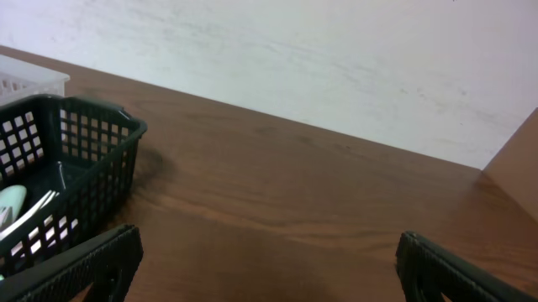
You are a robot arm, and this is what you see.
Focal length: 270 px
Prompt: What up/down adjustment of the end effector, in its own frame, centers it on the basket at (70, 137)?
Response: down by 0.046 m

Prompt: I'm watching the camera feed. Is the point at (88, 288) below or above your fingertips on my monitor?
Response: below

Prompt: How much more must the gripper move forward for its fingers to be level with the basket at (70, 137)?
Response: 0.218 m

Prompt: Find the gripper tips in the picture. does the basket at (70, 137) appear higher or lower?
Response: higher

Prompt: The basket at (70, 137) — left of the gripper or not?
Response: yes

